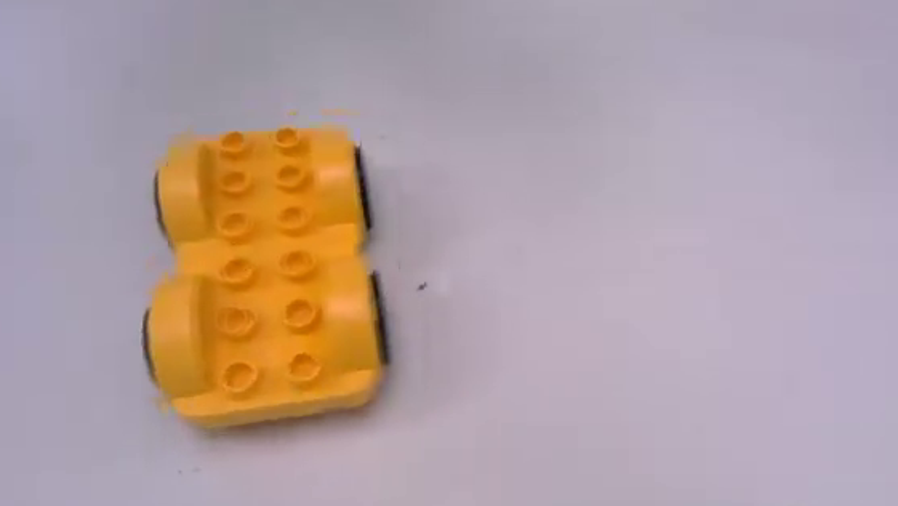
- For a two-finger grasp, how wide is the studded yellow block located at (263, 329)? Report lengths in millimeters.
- 52 mm
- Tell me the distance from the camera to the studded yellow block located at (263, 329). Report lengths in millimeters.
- 165 mm
